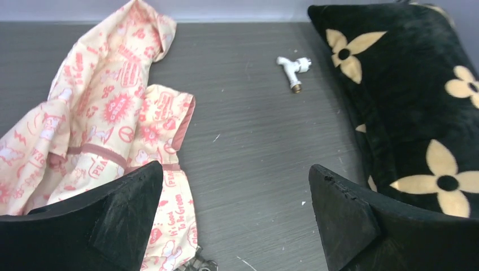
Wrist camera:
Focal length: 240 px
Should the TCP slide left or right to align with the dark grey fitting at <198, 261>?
left
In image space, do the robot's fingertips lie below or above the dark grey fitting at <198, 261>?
above
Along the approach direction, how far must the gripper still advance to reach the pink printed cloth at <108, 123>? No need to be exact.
9 inches
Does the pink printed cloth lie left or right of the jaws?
left
